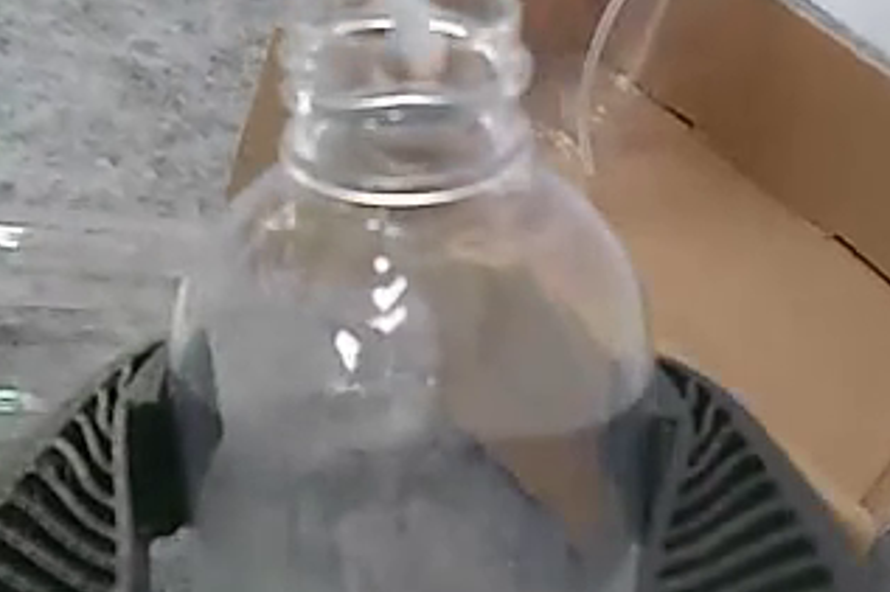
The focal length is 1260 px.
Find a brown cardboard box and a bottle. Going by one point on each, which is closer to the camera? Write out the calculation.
Brown cardboard box: pixel (843, 256), depth ≈ 36.6 cm
Bottle: pixel (414, 371), depth ≈ 11.5 cm
Comparison: 11.5 < 36.6
Answer: bottle
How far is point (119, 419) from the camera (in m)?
0.110
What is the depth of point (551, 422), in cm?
11.7
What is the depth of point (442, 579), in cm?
12.1
